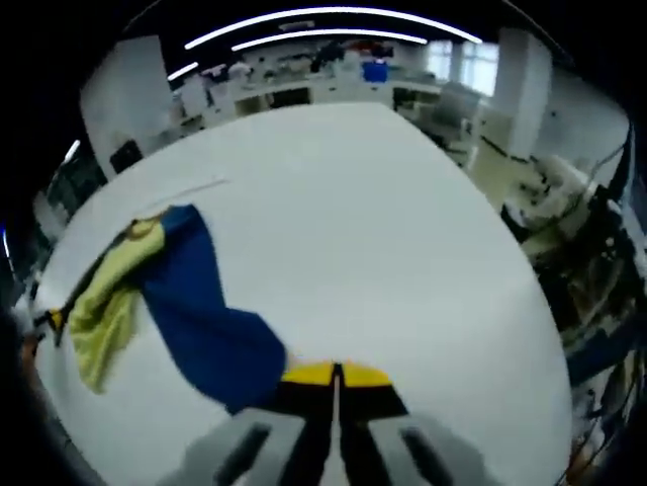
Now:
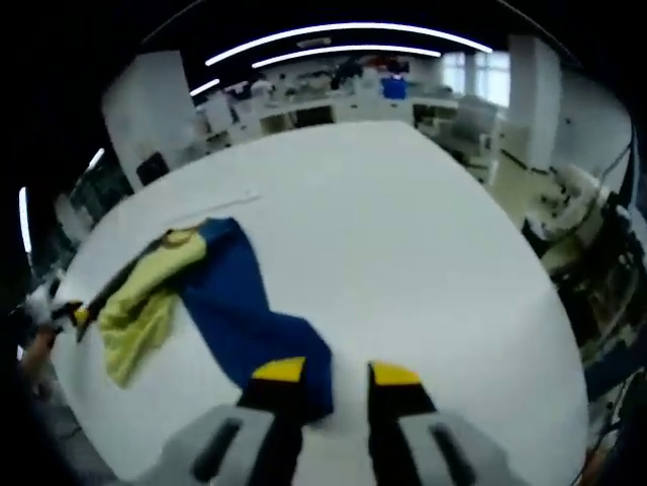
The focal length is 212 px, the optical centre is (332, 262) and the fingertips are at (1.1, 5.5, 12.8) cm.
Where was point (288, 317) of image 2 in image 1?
[242, 313]
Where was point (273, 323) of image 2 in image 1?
[228, 320]
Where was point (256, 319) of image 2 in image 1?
[211, 316]
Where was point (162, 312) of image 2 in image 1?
[123, 310]
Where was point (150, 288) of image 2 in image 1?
[112, 284]
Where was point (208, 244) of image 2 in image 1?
[167, 234]
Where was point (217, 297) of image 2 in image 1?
[174, 292]
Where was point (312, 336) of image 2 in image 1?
[265, 333]
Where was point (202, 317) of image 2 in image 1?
[160, 315]
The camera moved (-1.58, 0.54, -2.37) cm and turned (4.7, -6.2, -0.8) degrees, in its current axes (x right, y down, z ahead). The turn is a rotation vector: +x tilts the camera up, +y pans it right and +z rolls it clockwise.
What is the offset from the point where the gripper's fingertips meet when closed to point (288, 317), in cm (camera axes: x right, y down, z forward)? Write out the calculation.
In image 1: (242, 313)
Lens distortion: too large to triangulate
Depth ~ 19.0 cm
Right of the camera ~ -4.1 cm
Down from the camera ~ 5.1 cm
From the fingertips = (right, down, depth) - fingertips = (-4.1, 5.1, 19.0) - (1.1, 5.5, 12.8) = (-5.2, -0.4, 6.2) cm
If I closed now, would that point be between the fingertips? no
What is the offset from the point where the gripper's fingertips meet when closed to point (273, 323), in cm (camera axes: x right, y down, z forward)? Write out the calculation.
In image 1: (228, 320)
Lens distortion: too large to triangulate
Depth ~ 18.7 cm
Right of the camera ~ -5.5 cm
Down from the camera ~ 5.7 cm
From the fingertips = (right, down, depth) - fingertips = (-5.5, 5.7, 18.7) - (1.1, 5.5, 12.8) = (-6.6, 0.2, 5.9) cm
If I closed now, would that point be between the fingertips? no
